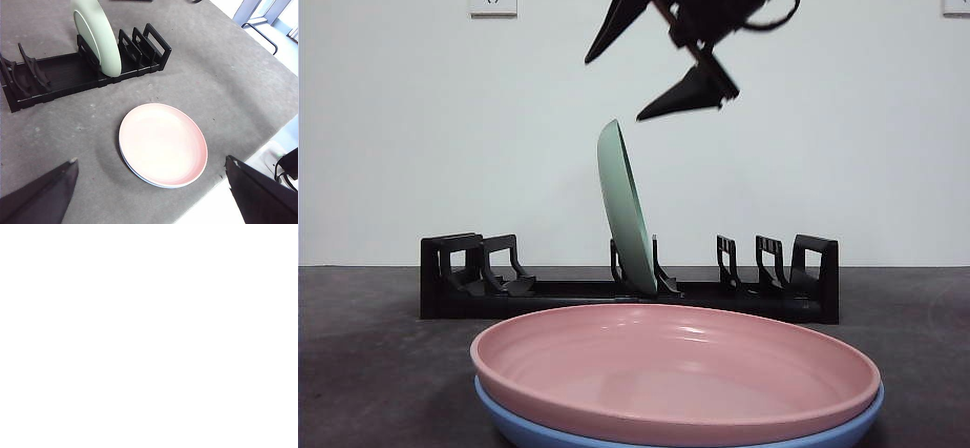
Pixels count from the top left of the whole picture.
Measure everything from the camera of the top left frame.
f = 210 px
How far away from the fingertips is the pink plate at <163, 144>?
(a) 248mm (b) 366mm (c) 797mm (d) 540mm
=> b
